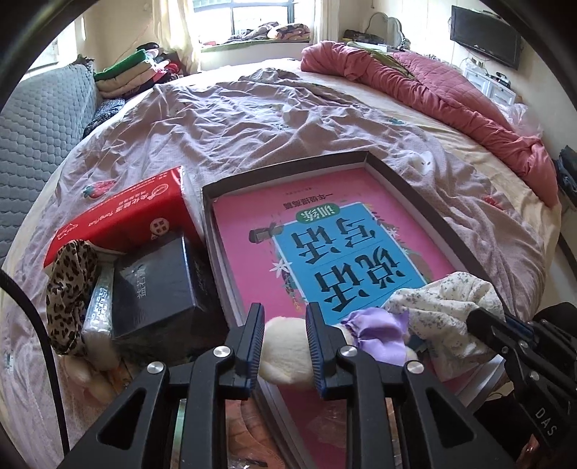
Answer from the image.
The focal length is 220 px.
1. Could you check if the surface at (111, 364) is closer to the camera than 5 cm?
No
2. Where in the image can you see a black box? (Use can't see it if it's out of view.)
(155, 285)
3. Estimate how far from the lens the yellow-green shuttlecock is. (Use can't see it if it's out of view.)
can't see it
